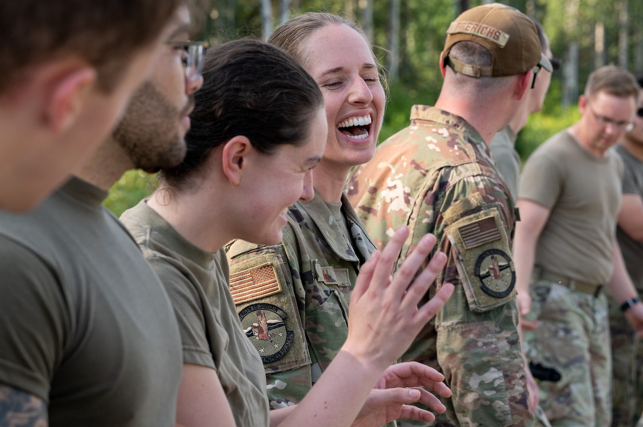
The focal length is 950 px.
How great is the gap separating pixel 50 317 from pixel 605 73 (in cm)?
489

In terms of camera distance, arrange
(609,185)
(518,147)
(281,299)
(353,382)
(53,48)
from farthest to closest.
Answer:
1. (518,147)
2. (609,185)
3. (281,299)
4. (353,382)
5. (53,48)

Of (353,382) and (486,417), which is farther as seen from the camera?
(486,417)

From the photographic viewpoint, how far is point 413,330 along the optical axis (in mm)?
1711

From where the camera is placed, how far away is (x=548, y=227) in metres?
5.08

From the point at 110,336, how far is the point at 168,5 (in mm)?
488

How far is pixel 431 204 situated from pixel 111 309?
182cm

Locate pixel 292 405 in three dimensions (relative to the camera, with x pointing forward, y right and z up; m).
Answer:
(2.32, -0.07, -0.47)

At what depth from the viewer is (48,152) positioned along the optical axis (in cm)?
103

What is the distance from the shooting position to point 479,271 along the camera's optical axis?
9.55ft

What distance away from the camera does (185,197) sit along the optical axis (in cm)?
188

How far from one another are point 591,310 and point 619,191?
79cm

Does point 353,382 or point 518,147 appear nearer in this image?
point 353,382

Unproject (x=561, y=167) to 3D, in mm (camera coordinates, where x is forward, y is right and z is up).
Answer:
(5091, 1285, 247)

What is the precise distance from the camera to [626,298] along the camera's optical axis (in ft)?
18.1

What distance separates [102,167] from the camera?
1528 mm

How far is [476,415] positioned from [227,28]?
5.23 feet

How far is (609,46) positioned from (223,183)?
169 ft

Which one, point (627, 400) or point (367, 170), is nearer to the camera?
point (367, 170)

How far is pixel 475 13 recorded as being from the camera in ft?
11.9

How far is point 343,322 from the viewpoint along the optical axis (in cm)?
245

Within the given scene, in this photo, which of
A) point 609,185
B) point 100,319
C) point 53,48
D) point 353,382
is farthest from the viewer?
point 609,185

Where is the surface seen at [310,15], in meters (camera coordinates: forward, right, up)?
(2.86, -0.03, 0.59)
